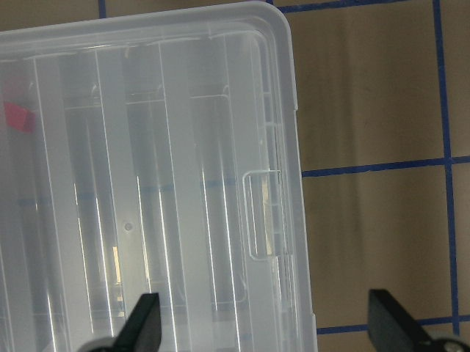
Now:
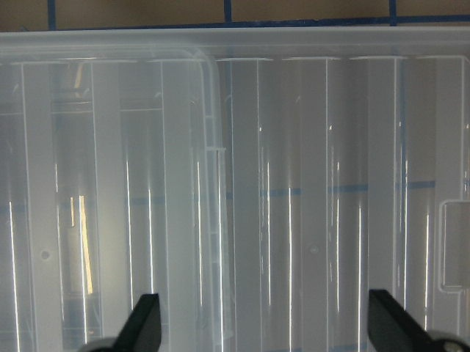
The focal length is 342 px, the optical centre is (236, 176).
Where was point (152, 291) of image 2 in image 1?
[230, 266]
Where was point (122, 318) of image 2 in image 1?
[204, 293]
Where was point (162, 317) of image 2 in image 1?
[242, 290]
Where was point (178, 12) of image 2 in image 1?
out of view
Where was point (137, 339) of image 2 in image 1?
on the gripper
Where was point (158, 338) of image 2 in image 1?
on the gripper
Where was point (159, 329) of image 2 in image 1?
on the gripper
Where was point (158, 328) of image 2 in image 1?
on the gripper
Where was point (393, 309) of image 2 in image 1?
on the gripper
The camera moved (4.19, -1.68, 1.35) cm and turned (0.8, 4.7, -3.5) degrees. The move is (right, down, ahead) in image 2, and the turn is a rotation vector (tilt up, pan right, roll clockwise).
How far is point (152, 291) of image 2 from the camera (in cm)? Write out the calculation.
Match in image 1: (230, 266)
Lens distortion: small
With the camera's turn undone = (230, 266) rotated by (-0.8, -4.7, 3.5) degrees = (196, 270)
Parallax in x = 196 − 152 = 44 px
Pixels from centre = 196 − 236 = -40 px
Depth = (focal length × move right − pixels from centre × move ahead) ÷ parallax = (342 × 4.19 − (-40) × 1.35) ÷ 44 = (1432.98 − (-54)) ÷ 44 = 1486.98 ÷ 44 = 33.8 cm
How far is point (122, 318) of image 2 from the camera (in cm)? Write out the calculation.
Match in image 1: (204, 293)
Lens distortion: small
With the camera's turn undone = (204, 293) rotated by (-0.8, -4.7, 3.5) degrees = (168, 297)
Parallax in x = 168 − 122 = 46 px
Pixels from centre = 168 − 236 = -68 px
Depth = (focal length × move right − pixels from centre × move ahead) ÷ parallax = (342 × 4.19 − (-68) × 1.35) ÷ 46 = (1432.98 − (-91.8)) ÷ 46 = 1524.78 ÷ 46 = 33.1 cm
